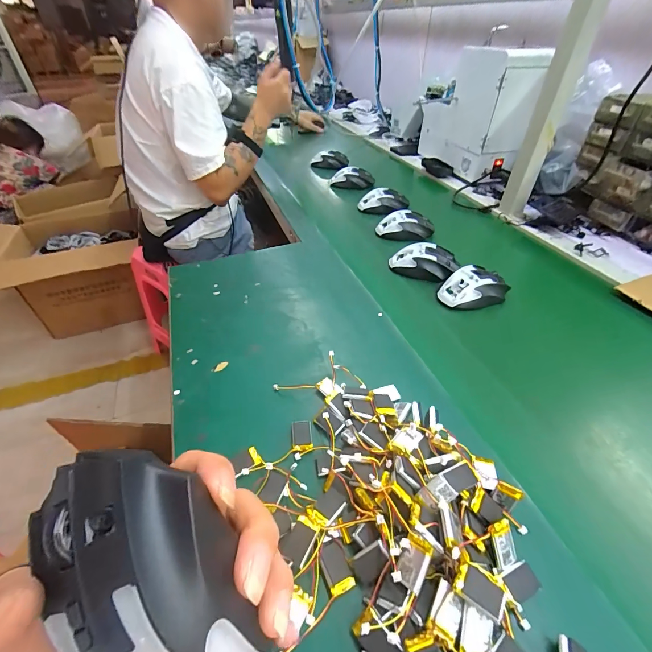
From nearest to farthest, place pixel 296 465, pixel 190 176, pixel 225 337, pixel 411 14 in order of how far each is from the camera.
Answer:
1. pixel 296 465
2. pixel 225 337
3. pixel 190 176
4. pixel 411 14

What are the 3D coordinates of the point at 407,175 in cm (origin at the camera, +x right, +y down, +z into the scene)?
(27.6, -50.9, 113.9)

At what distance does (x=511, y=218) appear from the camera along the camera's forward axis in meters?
0.751

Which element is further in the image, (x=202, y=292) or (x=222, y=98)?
(x=222, y=98)

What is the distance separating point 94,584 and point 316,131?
1.588 metres

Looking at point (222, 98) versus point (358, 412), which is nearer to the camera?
point (358, 412)

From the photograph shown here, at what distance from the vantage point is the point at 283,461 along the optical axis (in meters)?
0.331

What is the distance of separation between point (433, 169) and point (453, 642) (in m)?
1.011

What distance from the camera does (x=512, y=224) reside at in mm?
749

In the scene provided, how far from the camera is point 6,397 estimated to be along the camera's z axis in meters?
1.359

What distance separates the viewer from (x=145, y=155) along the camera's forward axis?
3.042ft

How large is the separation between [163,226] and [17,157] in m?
1.901

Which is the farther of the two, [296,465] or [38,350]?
[38,350]

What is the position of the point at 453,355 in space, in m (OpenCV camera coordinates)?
(0.184, 0.043, 0.487)

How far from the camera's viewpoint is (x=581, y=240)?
2.179 ft

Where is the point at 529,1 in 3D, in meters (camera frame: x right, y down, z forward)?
(0.574, -0.915, 0.951)

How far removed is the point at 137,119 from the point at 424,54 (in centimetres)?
111.5

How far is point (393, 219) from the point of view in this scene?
2.264 feet

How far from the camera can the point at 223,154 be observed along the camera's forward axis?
0.870 metres

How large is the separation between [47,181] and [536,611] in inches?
112.36

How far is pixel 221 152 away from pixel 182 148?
3.65 inches

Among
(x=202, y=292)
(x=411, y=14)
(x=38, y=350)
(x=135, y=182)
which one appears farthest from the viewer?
(x=38, y=350)

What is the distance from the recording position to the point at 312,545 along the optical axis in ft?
0.849
